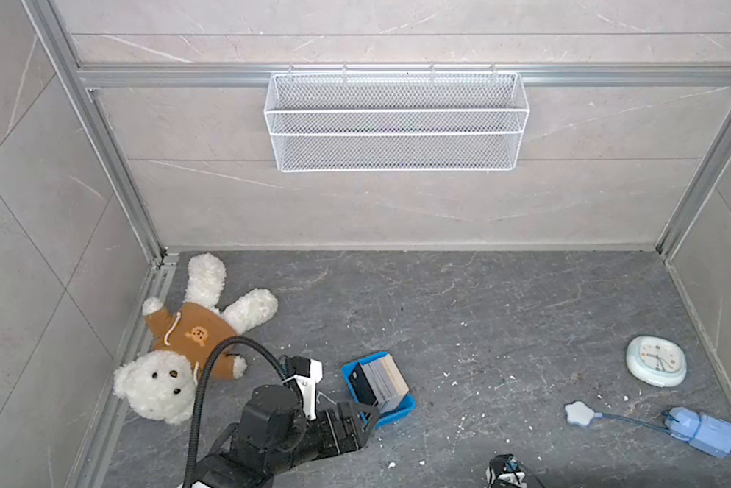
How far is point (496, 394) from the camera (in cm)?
99.9
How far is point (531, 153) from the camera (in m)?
1.071
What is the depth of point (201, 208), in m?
1.176
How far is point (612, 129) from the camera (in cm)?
104.2
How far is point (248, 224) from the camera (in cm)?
122.0
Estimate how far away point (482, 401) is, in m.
0.988
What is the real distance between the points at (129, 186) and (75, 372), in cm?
39.4
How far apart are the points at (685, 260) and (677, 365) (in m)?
0.349
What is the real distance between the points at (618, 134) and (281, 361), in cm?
78.7
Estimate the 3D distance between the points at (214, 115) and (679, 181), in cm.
94.9
